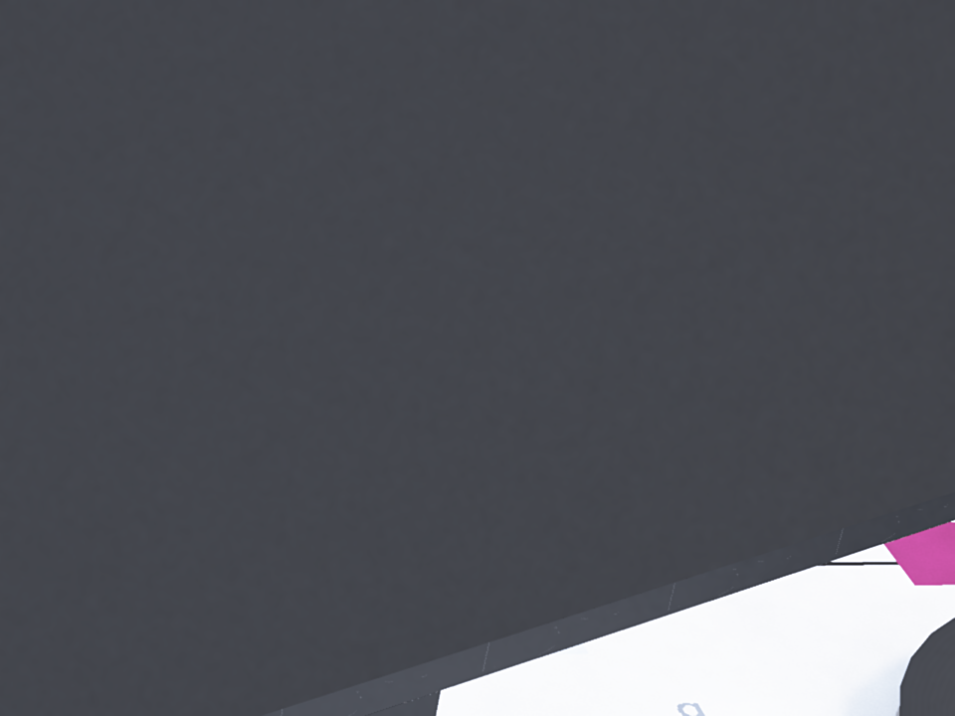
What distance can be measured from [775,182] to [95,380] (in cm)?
20.7

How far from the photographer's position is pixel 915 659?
1111mm

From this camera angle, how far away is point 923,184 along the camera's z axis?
2.758 ft

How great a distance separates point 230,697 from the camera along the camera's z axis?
0.75m

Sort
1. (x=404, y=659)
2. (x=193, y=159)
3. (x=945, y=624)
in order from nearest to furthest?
(x=193, y=159), (x=404, y=659), (x=945, y=624)

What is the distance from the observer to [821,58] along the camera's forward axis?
787 millimetres

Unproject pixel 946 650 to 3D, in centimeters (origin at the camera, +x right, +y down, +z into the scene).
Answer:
(16.7, 10.4, 112.3)

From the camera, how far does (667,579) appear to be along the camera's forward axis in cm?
84.4

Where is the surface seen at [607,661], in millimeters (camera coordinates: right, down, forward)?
(46, 107, 1110)

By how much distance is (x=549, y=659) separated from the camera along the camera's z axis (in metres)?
1.10

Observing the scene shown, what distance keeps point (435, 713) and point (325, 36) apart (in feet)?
0.72

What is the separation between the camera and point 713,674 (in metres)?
1.11

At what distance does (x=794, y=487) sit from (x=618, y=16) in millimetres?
186

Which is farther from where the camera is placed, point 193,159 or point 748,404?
point 748,404

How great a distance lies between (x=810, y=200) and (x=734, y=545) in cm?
10.4

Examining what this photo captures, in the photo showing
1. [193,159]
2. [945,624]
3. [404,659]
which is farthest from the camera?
[945,624]

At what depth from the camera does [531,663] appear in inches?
43.34

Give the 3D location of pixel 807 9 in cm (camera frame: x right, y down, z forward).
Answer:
(8.1, -8.6, 77.4)

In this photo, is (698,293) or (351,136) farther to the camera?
(698,293)

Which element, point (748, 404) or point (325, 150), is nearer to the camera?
point (325, 150)

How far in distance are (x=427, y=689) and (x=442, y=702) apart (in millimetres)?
274

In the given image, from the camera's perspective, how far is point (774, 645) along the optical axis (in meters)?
1.14

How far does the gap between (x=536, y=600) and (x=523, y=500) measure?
0.04 m
